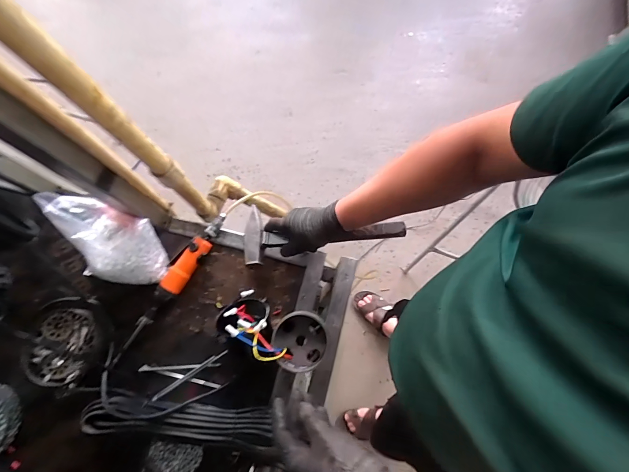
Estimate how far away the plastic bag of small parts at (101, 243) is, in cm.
61.8
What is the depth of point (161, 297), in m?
0.635
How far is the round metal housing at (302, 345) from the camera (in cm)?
53.2
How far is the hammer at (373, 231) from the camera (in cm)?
63.7
